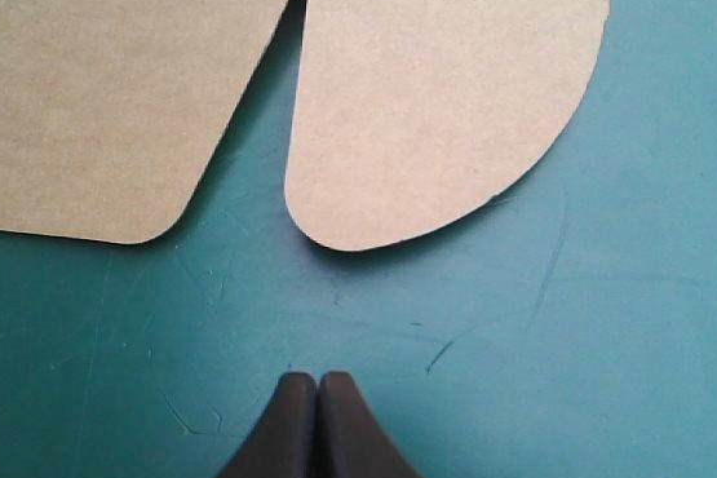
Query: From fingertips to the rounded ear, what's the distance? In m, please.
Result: Distance is 0.118 m.
